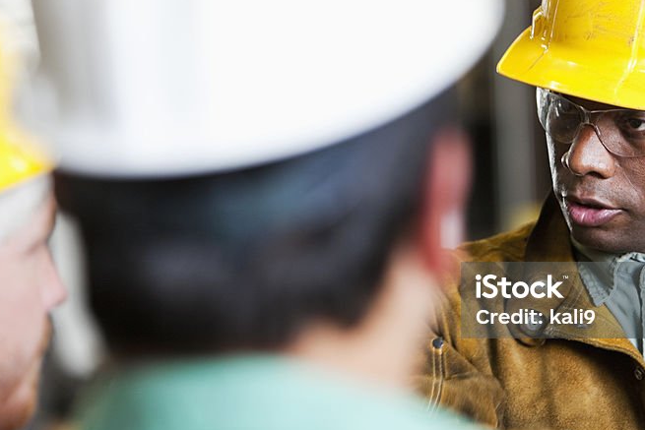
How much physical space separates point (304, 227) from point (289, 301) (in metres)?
0.06

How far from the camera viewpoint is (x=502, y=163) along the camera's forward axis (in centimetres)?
1089

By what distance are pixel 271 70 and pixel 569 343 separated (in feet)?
5.46

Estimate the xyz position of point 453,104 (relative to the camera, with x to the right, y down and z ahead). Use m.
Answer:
(0.12, -0.10, 2.08)

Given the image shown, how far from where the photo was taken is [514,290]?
3.58 m

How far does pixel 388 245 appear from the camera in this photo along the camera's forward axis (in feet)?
6.24

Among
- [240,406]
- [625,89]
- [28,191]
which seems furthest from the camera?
[28,191]

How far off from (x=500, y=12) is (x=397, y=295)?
57 cm

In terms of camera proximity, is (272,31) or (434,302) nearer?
(272,31)

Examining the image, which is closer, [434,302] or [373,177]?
[373,177]

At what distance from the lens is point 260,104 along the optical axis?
6.21ft

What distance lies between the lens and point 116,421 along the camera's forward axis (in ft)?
5.81

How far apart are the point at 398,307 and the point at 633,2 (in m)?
1.43

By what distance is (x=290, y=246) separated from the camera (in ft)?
6.02

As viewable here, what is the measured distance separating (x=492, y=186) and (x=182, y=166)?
9037 millimetres

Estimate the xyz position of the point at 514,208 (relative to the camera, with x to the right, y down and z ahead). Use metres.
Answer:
(0.77, -0.03, 9.35)

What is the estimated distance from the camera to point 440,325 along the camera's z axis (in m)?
3.52

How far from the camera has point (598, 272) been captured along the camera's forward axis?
3.49 meters

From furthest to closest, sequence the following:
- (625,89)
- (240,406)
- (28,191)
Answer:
1. (28,191)
2. (625,89)
3. (240,406)

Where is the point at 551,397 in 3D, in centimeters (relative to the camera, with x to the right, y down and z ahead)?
(34, 27, 348)

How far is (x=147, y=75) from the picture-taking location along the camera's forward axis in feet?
6.14

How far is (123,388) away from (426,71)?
42cm

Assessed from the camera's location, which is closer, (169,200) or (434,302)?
(169,200)
